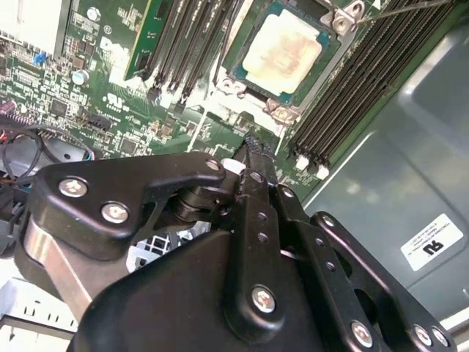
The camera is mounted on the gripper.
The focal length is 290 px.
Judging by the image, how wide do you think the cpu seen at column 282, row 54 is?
4.3cm
